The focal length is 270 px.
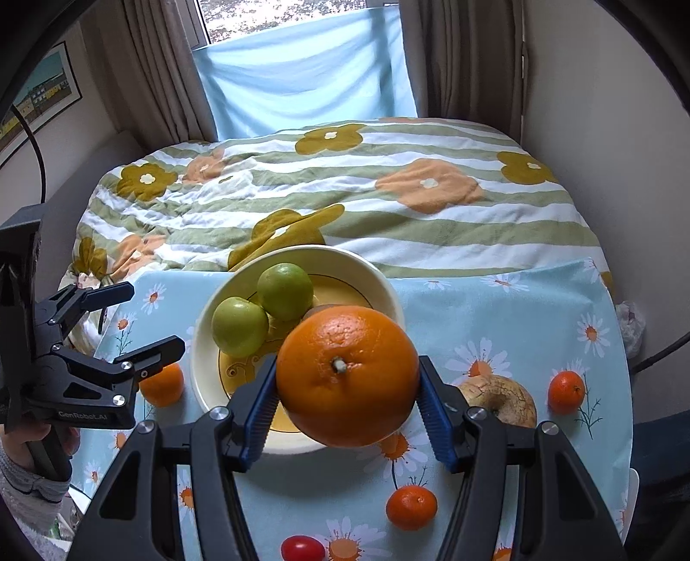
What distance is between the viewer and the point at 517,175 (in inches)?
24.43

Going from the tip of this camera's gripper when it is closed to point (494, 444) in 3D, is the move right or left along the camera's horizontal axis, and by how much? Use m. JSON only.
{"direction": "right", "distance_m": 0.041}

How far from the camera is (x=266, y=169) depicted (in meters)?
0.81

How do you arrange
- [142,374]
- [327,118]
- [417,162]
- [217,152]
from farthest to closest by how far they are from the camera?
[327,118] → [217,152] → [417,162] → [142,374]

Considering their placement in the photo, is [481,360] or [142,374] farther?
[481,360]

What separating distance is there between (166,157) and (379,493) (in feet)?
5.02

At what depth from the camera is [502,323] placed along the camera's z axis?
0.22 metres

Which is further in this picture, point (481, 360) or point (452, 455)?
point (481, 360)

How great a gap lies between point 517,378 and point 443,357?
7.4 centimetres

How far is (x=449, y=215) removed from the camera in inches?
22.28

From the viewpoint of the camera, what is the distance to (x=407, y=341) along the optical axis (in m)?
0.10

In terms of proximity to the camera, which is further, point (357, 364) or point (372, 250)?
point (372, 250)

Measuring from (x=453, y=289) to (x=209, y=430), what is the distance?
249 millimetres

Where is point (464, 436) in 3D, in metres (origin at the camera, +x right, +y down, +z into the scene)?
(0.036, 0.043, 0.067)

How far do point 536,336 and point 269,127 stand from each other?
1544 mm

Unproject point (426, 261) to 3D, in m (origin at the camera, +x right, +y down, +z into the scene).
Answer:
(0.162, -0.068, 0.515)

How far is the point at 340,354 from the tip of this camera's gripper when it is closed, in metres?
0.04

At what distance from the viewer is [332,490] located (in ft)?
0.55

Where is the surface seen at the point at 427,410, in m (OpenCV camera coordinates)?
(0.030, 0.043, 0.089)

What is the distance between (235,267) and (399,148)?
63.1 cm

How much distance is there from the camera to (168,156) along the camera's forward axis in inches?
39.64

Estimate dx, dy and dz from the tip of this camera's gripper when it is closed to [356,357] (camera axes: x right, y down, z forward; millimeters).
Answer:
(3, -15, -39)

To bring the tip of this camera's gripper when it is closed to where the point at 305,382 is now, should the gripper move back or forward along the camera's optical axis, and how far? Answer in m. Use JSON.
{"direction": "back", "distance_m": 0.039}

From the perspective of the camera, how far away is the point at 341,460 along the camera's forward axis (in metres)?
0.18

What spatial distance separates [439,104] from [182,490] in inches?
59.86

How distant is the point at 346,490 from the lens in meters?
0.17

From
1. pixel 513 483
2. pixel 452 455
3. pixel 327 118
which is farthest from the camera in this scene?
pixel 327 118
